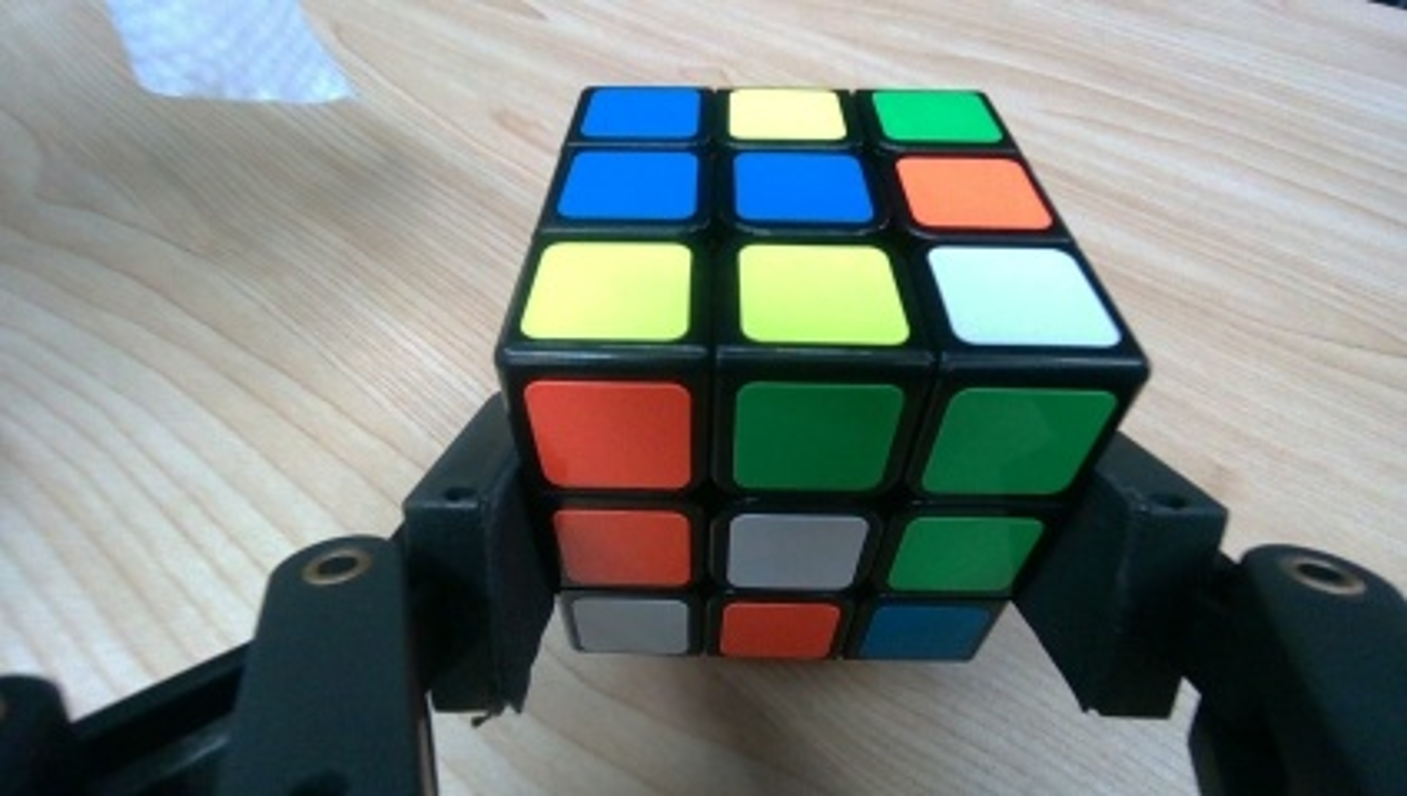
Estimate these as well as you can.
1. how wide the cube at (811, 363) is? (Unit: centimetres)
5.1 centimetres
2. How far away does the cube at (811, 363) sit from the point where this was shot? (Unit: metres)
0.056 metres
